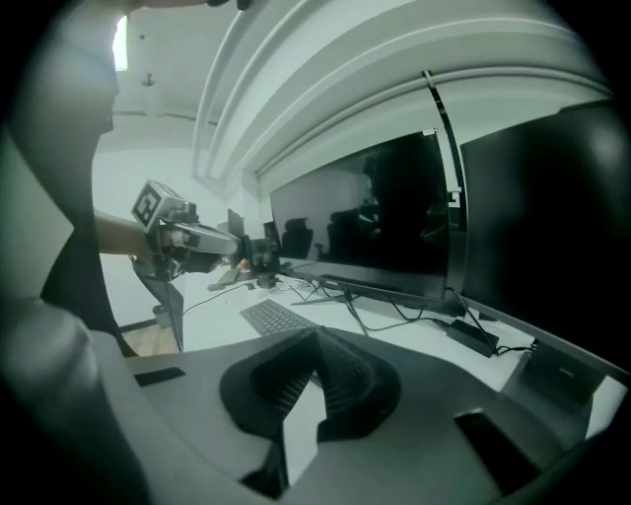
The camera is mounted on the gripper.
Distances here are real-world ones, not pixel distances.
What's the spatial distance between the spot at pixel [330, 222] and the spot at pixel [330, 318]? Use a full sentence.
The real-world distance between the spot at pixel [330, 222] and the spot at pixel [330, 318] is approximately 11.7 inches.
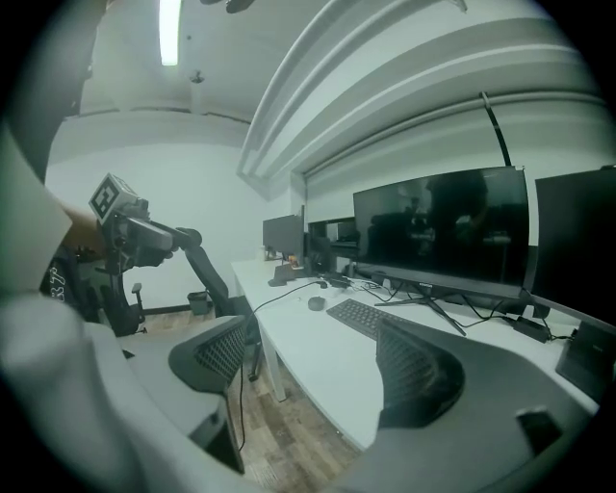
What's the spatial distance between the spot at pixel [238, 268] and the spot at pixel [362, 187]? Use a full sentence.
The real-world distance between the spot at pixel [238, 268] and the spot at pixel [362, 187] is approximately 51.3 inches.
